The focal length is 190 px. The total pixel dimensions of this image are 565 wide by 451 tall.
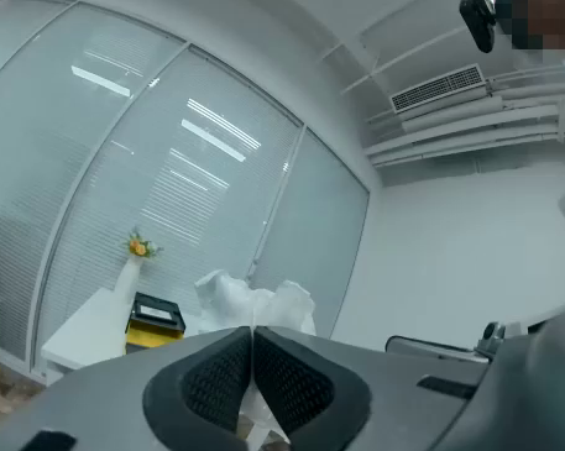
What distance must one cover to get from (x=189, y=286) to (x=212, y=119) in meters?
1.030

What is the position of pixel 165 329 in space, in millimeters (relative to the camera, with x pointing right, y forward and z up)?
(-409, 525, -375)

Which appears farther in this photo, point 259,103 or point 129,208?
point 259,103

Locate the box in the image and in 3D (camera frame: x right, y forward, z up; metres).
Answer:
[155,320], at (-0.427, 0.499, -0.329)

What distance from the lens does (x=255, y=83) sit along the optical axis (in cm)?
121.5

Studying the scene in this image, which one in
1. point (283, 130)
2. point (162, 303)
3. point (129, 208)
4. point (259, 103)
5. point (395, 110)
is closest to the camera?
point (162, 303)

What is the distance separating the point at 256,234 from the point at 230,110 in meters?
0.856

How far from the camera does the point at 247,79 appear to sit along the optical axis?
3.907ft

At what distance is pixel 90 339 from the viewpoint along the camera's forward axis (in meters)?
0.300

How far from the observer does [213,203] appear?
1026 mm

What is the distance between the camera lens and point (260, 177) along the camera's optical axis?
4.031 ft

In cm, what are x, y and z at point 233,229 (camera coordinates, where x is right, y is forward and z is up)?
(-29.7, 109.5, -2.1)

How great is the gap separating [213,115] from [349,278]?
179.5cm

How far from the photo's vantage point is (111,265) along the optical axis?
0.675m

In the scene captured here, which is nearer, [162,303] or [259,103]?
[162,303]

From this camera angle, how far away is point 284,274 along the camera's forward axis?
4.288ft

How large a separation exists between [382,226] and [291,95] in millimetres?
1575

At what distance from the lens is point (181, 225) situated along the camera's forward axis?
908 mm
